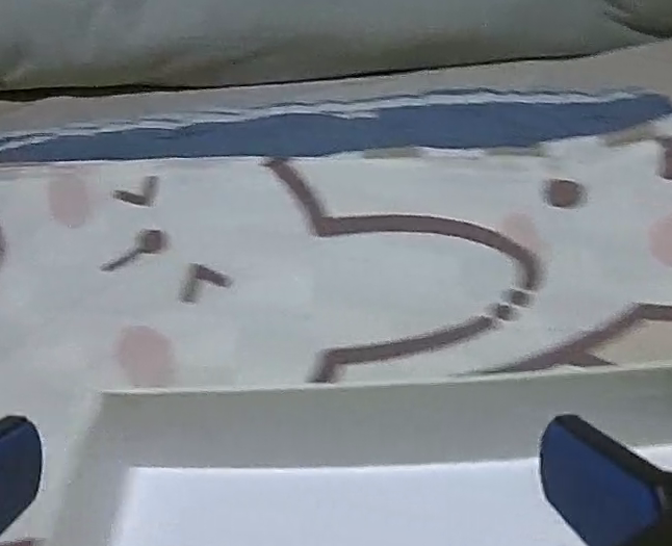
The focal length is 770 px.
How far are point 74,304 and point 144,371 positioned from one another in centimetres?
6.4

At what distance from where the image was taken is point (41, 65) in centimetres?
61.4

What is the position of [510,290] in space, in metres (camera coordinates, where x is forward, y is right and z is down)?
(0.408, 0.093, 0.010)

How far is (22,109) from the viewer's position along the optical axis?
2.073 feet

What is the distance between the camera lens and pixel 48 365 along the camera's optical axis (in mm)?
377

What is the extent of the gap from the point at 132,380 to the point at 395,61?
0.36m

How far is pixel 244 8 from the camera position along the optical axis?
23.49 inches

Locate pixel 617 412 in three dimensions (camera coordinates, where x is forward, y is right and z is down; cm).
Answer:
(30.2, 11.6, 5.8)

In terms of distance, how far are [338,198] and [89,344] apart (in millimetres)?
164

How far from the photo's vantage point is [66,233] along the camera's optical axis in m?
0.43

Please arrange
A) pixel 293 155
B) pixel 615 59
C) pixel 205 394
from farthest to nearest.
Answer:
pixel 615 59, pixel 293 155, pixel 205 394

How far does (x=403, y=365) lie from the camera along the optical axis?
1.224 feet

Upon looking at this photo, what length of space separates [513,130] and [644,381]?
0.825ft

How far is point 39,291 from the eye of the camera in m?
0.41

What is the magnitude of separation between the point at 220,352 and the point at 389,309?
89mm

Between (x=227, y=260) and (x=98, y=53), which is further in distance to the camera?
(x=98, y=53)

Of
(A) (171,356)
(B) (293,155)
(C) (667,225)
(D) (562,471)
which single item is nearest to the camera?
(D) (562,471)

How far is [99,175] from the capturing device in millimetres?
460

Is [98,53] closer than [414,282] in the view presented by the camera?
No

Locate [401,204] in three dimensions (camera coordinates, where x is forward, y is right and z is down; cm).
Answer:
(44.7, 3.8, -4.0)

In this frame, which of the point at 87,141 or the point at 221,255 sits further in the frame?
the point at 87,141

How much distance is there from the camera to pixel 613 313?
386mm

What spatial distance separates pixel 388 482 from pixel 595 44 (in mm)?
459
